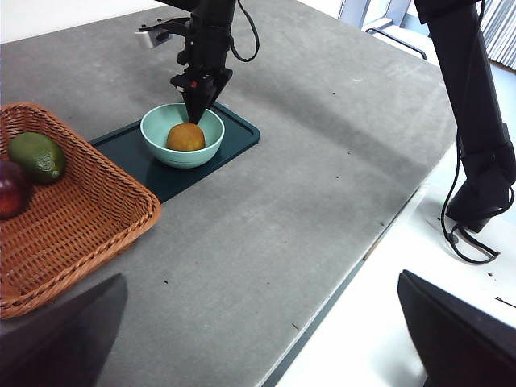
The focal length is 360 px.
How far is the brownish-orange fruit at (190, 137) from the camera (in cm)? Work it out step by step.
Actual size ≈ 5.3 cm
Edge pixels: (168, 137), (204, 137)
Size in pixels = 204 − 168 = 36 px
Distance from the camera = focal length × actual size ÷ size in pixels = 360 × 5.3 ÷ 36 = 53.0 cm
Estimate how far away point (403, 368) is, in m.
0.406
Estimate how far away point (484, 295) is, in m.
0.485
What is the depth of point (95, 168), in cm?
46.5
